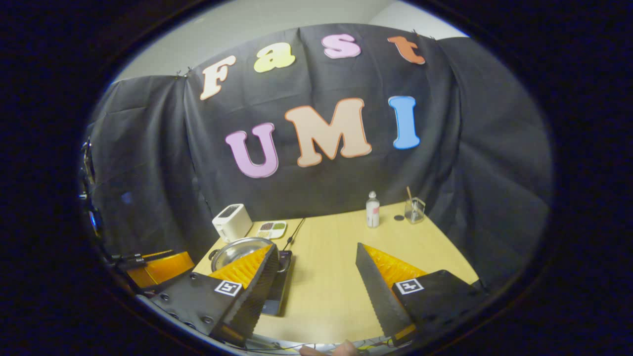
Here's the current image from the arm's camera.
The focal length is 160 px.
Tell me the distance from the viewpoint to the surface at column 418, row 86.
(A) 0.582 meters
(B) 1.279 meters
(C) 0.265 meters
(D) 2.810 meters
Answer: A
Based on this photo, what's the distance between the surface at column 391, row 87 and the surface at column 418, row 86?
(A) 0.285 meters
(B) 0.183 meters
Answer: B
How far back from the lens is the surface at column 240, row 250?
(A) 0.918 meters
(B) 0.515 meters
Answer: B
How far from the surface at column 240, row 250 is the surface at column 300, row 299?
(A) 0.105 meters
(B) 0.181 meters
(C) 0.312 meters
(D) 0.061 meters
Answer: C
